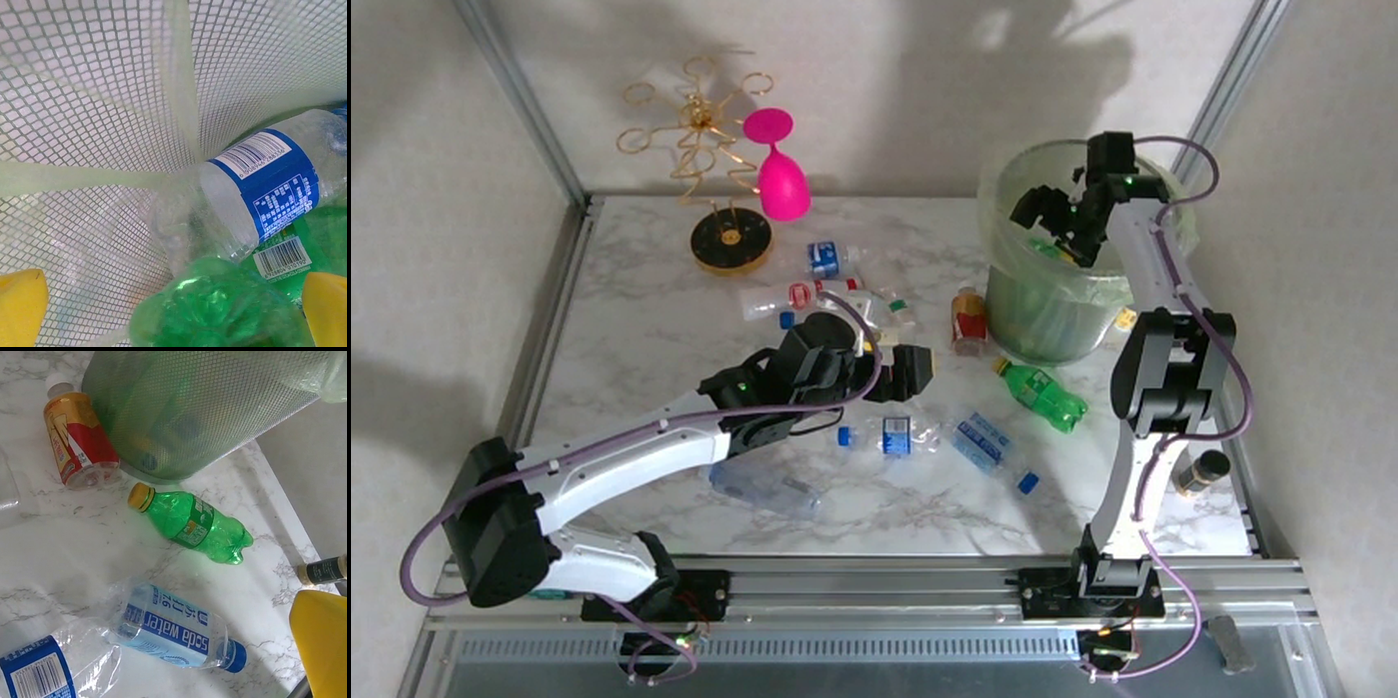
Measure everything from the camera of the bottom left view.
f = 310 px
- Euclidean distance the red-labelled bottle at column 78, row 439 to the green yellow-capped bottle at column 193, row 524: 16 centimeters
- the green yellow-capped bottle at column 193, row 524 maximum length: 15 centimeters
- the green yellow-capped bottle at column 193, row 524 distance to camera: 35 centimeters
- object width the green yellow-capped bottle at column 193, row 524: 6 centimeters
